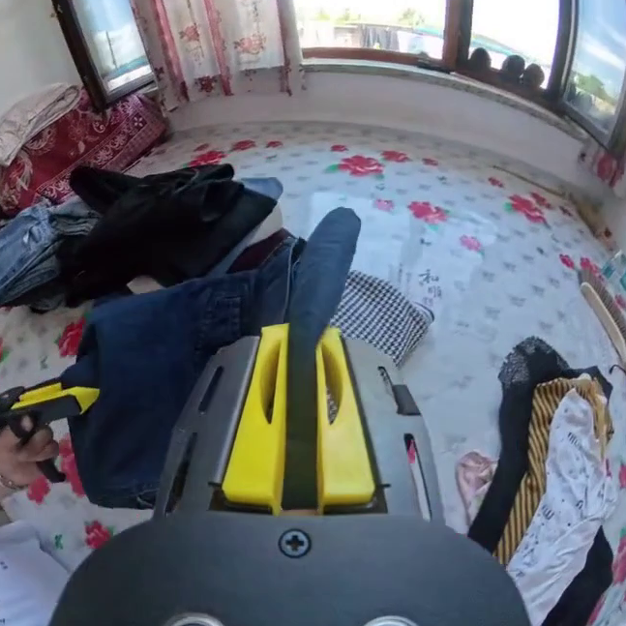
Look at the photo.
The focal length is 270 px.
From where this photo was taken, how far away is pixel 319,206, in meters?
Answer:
0.856 m
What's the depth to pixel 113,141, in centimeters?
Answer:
107.5 cm
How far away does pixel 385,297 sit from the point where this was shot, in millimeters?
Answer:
535 mm
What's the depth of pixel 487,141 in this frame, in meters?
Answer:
1.022 m
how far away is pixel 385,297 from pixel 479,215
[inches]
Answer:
24.9 in
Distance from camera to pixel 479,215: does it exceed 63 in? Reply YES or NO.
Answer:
NO
